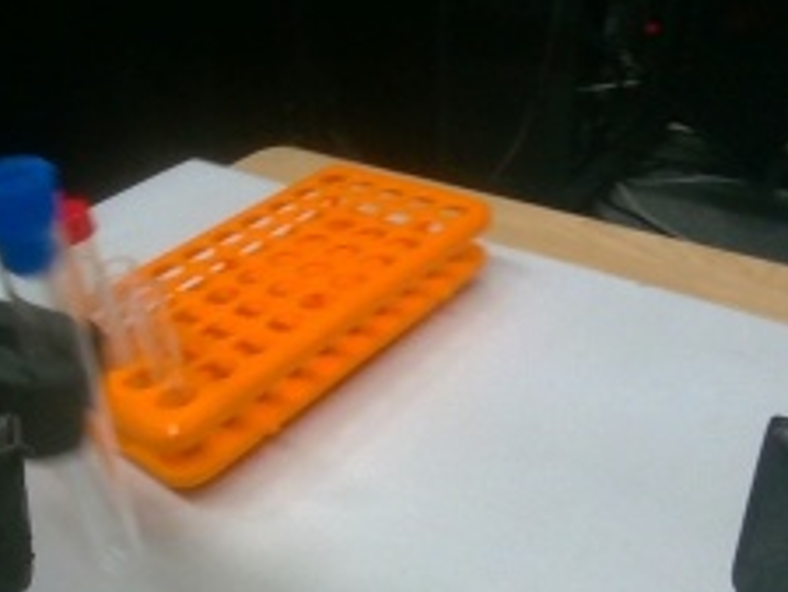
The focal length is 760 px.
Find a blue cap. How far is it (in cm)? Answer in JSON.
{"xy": [8, 183], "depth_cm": 14.7}
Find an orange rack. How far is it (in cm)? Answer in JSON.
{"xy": [306, 281], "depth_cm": 38.2}
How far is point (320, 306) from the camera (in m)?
0.37
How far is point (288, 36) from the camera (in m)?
1.59
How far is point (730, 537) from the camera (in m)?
0.29
